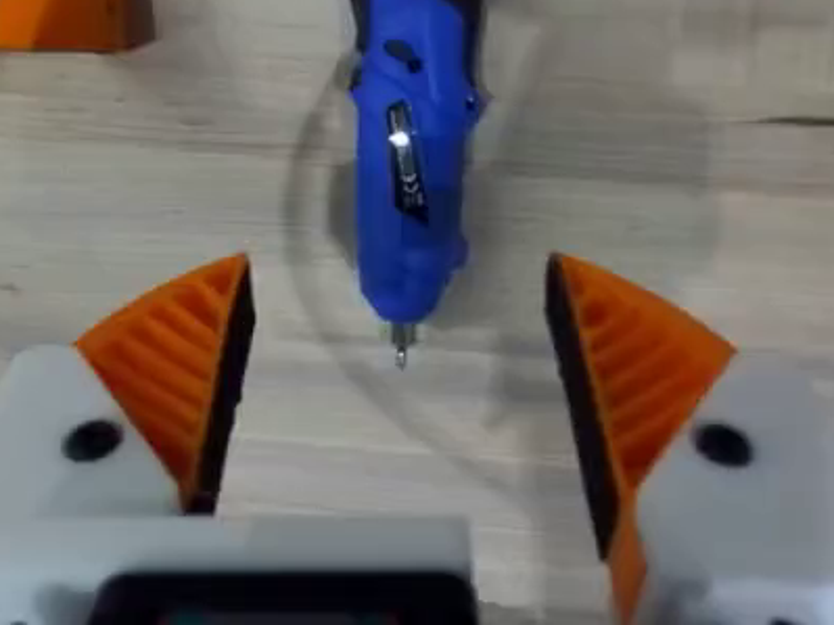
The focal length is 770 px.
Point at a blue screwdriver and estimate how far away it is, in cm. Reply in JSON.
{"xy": [410, 103], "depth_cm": 30.6}
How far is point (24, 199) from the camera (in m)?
0.369
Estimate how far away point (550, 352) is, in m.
0.366
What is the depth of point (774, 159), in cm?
34.2
